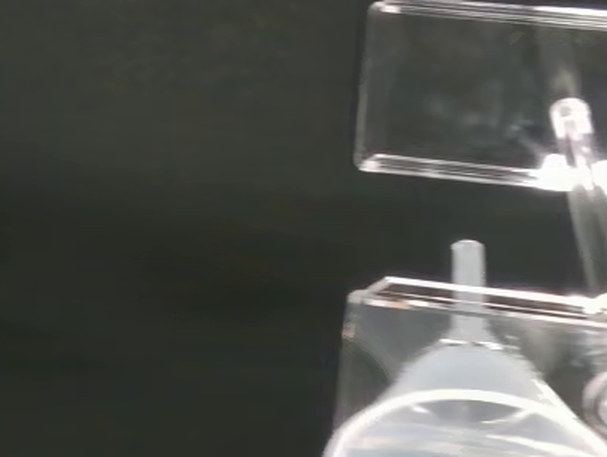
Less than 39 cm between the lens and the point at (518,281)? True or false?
False.
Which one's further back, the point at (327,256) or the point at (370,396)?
The point at (327,256).
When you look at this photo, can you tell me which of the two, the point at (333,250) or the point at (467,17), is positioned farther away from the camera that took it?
The point at (333,250).
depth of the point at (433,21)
42.6 cm.
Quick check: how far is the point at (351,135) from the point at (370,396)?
19.0 cm.
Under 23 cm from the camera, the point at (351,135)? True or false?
False.
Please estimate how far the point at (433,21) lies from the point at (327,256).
16.1 cm.
